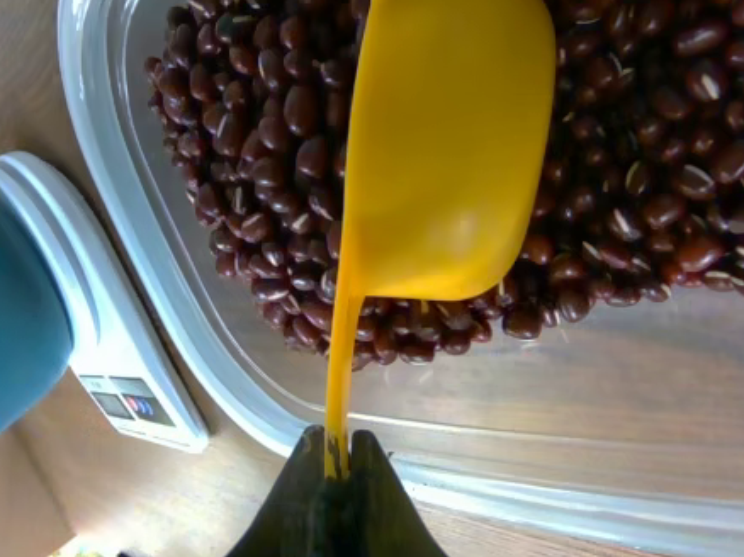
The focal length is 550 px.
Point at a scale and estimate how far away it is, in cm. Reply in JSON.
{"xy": [119, 362], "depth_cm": 35.6}
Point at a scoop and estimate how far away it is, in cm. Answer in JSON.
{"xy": [456, 75], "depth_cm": 8.1}
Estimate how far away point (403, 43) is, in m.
0.081
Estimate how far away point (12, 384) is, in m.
0.298
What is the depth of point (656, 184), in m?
0.089
